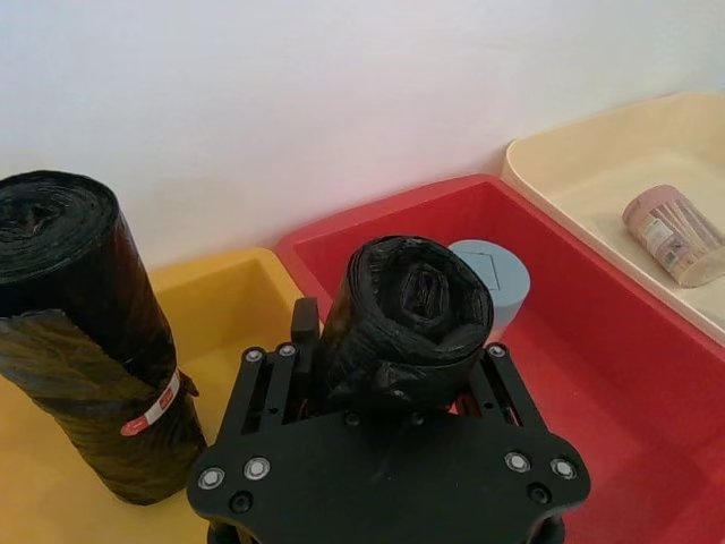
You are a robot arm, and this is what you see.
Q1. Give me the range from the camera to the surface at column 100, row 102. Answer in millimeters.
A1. Maybe 165 millimeters.

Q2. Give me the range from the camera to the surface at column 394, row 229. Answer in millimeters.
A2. Maybe 310 millimeters.

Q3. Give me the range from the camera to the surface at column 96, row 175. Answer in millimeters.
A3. Maybe 184 millimeters.

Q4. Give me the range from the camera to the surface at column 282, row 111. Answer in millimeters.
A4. Maybe 214 millimeters.

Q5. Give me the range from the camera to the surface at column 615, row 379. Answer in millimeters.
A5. Maybe 307 millimeters.

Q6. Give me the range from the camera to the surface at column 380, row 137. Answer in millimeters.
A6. Maybe 268 millimeters.

